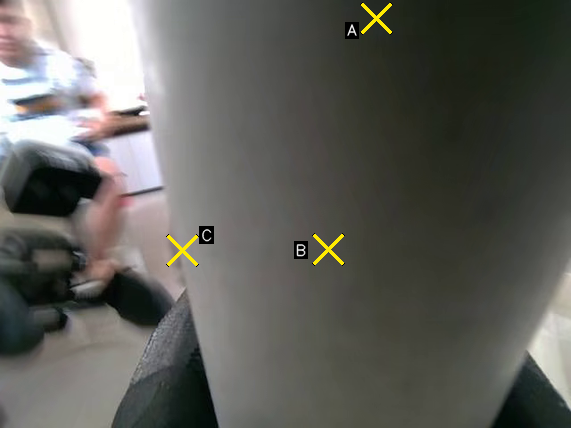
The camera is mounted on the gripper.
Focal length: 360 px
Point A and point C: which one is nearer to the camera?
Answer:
That's point A.
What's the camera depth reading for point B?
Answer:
Around 0.048m.
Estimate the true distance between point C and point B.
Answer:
Somewhere around 0.026m.
